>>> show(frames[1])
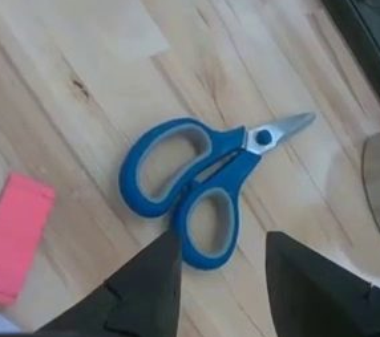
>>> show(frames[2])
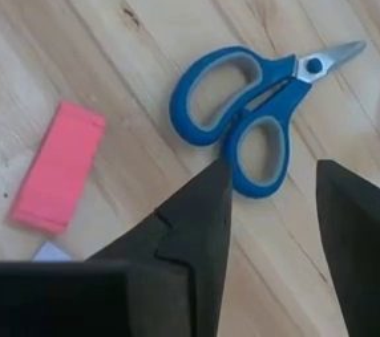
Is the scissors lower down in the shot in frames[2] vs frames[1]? no
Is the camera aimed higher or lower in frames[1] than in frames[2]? higher
